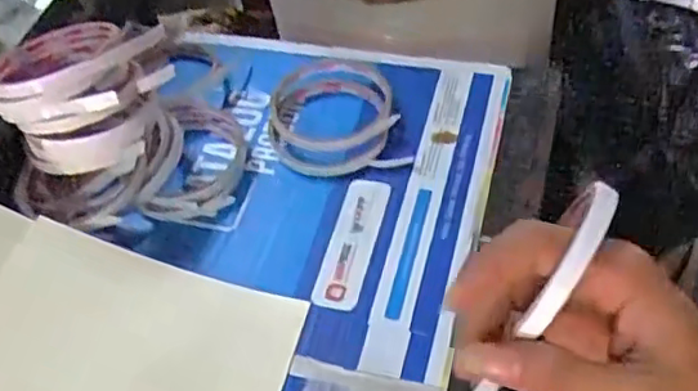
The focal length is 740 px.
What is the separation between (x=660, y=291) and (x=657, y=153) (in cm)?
60.1

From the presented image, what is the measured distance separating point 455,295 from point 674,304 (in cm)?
8.2

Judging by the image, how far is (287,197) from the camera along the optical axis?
0.489m

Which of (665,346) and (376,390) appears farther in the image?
(376,390)

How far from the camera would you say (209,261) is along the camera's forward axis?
50.6cm

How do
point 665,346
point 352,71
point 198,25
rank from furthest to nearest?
1. point 198,25
2. point 352,71
3. point 665,346

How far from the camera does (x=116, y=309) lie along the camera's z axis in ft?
1.457

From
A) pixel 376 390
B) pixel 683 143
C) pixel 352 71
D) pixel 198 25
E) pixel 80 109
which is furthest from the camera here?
pixel 198 25

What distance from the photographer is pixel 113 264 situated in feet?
1.426

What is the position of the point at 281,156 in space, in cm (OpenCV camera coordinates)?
(-4.5, -2.6, 49.1)

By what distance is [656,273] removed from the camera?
10.94 inches

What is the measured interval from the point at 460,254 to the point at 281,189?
0.424 ft

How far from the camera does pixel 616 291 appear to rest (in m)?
0.277

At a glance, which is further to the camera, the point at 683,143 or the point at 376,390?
the point at 683,143

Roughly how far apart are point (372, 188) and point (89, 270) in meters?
0.179

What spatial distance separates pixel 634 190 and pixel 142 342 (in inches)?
24.00

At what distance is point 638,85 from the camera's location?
843mm

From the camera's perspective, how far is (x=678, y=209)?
2.727 ft

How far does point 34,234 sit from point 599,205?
0.319 metres

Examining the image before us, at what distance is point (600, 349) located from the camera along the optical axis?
31.3 cm

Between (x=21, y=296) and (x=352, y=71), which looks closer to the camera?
(x=21, y=296)

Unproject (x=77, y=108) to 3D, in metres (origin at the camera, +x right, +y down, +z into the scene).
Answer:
(-0.156, -0.050, 0.428)

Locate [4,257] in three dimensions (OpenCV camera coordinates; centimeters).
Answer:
(-20.3, 3.7, 44.0)
